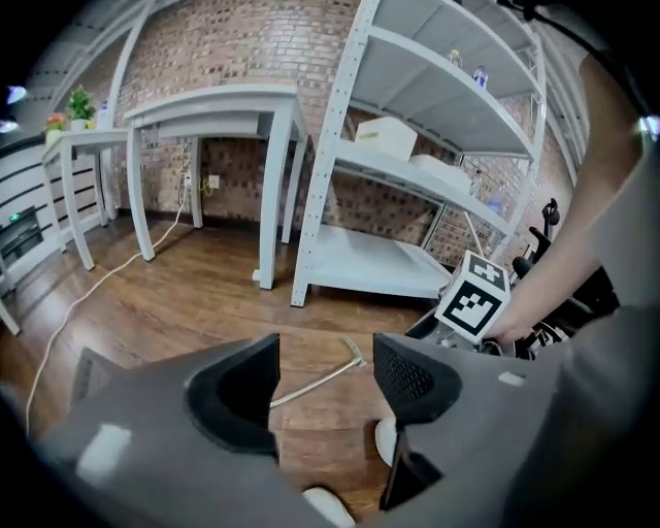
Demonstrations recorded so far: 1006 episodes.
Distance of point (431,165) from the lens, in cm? 46.2
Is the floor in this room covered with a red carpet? No, it is not.
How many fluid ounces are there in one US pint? One US pint contains 16 US fluid ounces.
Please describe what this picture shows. A wide-angle view past gripper jaws shows a room with a brick-patterned wall, a wooden floor, white tables, a white shelving unit, and a person's arm beside a cube bearing black-and-white markers.
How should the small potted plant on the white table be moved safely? It should be held by its pot with a steady grip and kept upright.
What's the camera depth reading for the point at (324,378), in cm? 39.1
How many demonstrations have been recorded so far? 1006 episodes
